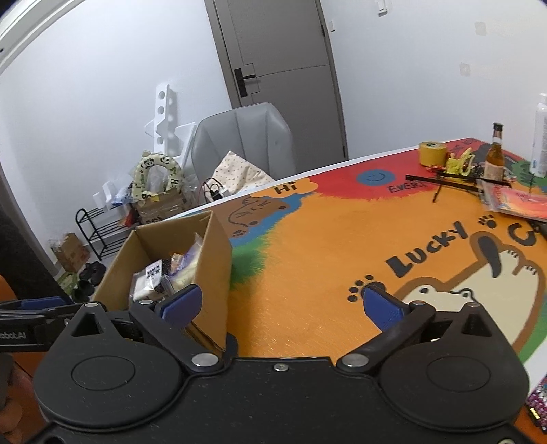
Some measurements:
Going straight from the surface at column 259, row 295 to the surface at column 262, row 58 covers 1.87 meters.
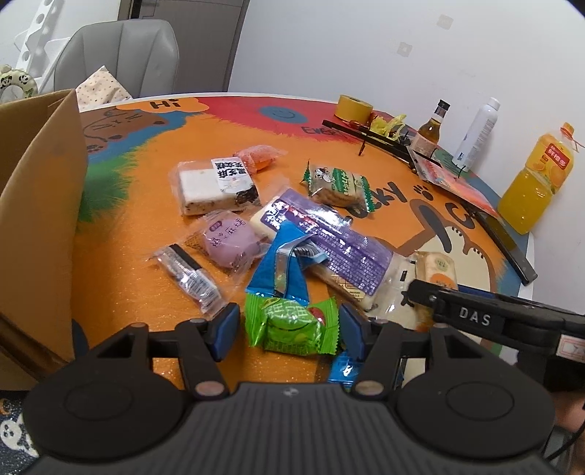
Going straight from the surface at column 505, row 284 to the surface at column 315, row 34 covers 1.29 meters.
